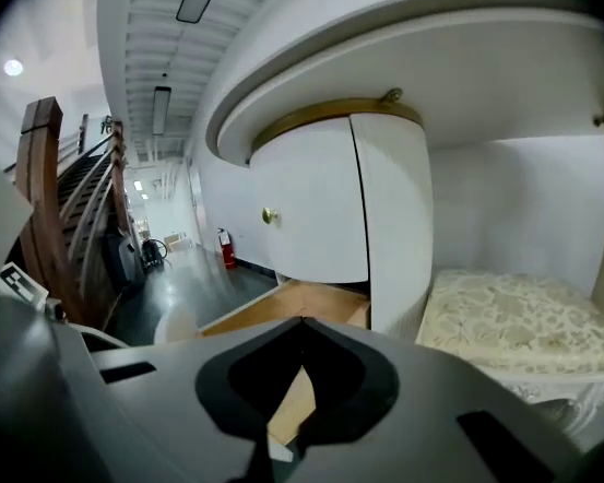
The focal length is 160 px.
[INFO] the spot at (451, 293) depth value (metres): 0.22
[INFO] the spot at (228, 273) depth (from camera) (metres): 1.71
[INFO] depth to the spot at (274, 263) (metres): 0.30
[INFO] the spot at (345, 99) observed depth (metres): 0.17
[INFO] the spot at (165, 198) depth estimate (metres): 3.50
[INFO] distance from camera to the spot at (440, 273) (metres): 0.29
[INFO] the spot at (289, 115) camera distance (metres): 0.20
